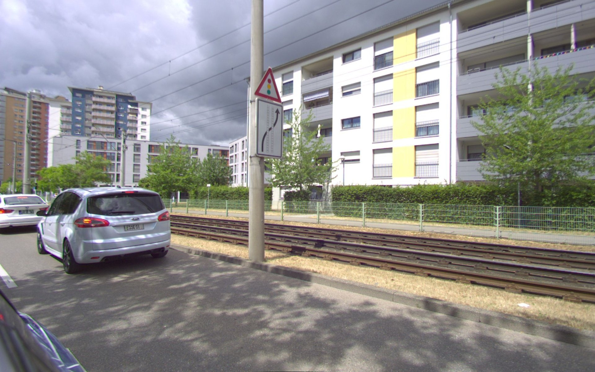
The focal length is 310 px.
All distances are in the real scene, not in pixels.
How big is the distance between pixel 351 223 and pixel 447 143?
9.48 m

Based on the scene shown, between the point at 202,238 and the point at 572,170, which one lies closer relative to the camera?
the point at 202,238

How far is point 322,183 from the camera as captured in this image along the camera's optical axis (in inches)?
892

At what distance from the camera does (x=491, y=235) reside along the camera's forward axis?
11.3 meters

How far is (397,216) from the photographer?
18.1m

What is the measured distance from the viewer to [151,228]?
6.10m

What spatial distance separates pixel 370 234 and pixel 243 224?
25.0ft

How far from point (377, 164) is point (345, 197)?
5.32 metres

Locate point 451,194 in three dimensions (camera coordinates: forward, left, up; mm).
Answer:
(16092, -8248, -502)

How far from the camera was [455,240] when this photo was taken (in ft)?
35.1

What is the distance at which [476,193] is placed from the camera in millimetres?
15313

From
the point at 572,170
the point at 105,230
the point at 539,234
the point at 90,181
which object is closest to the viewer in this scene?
the point at 105,230

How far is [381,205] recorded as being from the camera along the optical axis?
61.4 ft

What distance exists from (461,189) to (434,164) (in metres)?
5.48

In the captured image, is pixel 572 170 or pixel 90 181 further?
pixel 90 181

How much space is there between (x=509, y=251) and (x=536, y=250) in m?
0.63

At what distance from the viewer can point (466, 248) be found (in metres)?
9.59

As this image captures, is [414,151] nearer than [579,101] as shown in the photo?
No

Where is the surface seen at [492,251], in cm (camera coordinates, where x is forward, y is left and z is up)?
(913, -590, -190)

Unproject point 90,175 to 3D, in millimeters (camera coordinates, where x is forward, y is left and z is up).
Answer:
(51955, 33988, 1465)

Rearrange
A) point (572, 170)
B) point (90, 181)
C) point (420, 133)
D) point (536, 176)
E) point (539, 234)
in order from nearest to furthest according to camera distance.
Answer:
point (539, 234), point (572, 170), point (536, 176), point (420, 133), point (90, 181)

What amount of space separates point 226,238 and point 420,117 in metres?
16.6

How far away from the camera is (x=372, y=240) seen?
10163mm
